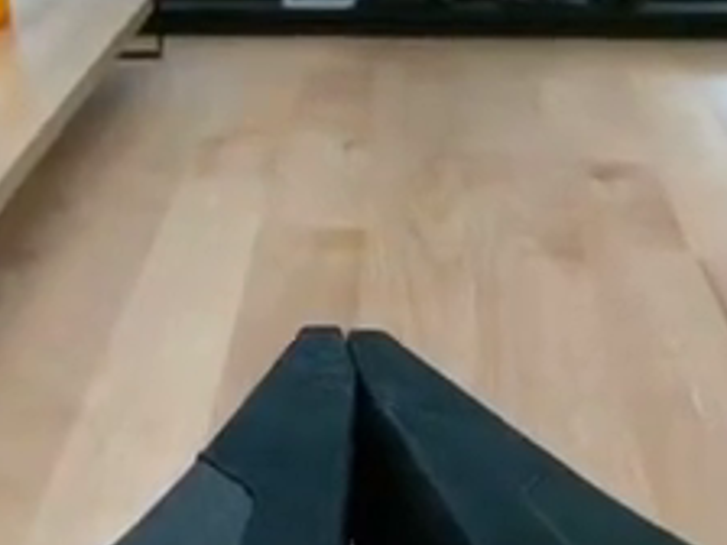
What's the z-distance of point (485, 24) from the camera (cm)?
71.8 centimetres
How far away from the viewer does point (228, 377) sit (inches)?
14.9 inches
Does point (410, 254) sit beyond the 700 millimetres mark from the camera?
no
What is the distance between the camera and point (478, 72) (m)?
0.659 metres
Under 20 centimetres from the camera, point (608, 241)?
no
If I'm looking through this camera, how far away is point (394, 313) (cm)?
42.0 centimetres
